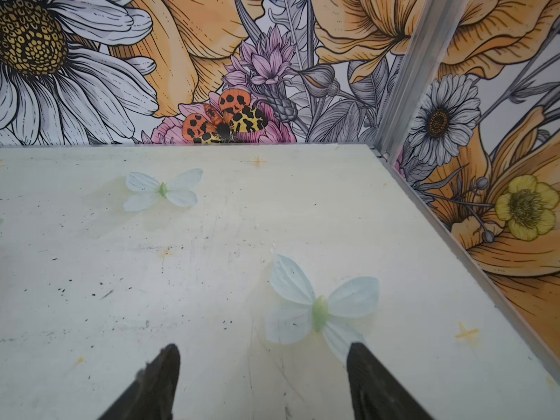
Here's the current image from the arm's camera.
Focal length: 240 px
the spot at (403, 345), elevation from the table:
0 cm
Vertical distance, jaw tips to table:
9 cm
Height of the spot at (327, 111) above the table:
3 cm
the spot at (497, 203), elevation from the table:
2 cm
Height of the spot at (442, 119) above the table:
6 cm
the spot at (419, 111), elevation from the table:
5 cm
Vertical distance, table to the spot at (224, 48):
12 cm
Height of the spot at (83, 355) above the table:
0 cm
